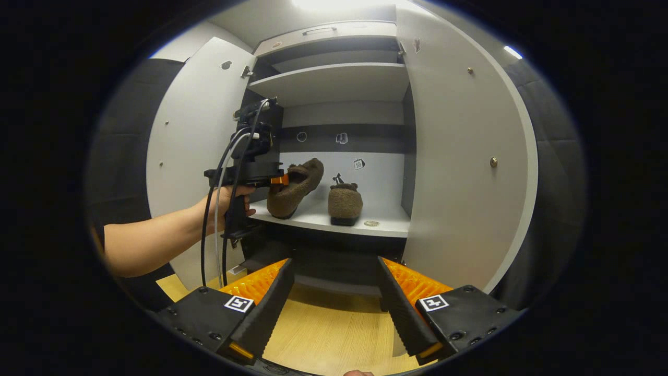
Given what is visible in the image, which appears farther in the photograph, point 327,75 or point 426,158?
point 327,75

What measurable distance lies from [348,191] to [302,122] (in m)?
0.426

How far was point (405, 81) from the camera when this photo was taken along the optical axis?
1.185 ft

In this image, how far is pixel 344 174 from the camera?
1.989ft

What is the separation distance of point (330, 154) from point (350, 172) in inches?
4.19

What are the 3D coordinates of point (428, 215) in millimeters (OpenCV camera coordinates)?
(140, 40, 222)

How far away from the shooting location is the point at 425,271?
0.639 feet

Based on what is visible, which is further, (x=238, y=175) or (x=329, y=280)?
(x=329, y=280)

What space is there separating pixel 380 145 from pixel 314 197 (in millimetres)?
331

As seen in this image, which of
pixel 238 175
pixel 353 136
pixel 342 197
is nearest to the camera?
pixel 238 175

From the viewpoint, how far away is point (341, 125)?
1.899ft

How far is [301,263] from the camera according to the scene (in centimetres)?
47.2

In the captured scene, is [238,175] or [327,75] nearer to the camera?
[238,175]

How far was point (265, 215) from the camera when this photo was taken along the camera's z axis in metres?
0.390

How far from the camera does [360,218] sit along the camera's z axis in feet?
1.360

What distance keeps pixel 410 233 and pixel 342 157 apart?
0.399 metres

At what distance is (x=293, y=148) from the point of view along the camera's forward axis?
0.629 meters

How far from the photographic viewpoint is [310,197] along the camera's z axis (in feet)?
2.114

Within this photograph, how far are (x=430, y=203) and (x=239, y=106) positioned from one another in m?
0.553

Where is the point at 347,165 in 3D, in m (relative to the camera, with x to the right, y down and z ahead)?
(0.042, -0.109, 0.599)

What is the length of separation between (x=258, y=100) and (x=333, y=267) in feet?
2.235

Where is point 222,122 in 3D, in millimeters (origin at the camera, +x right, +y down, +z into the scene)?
(-303, -211, 332)

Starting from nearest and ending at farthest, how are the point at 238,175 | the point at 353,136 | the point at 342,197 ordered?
the point at 238,175
the point at 342,197
the point at 353,136
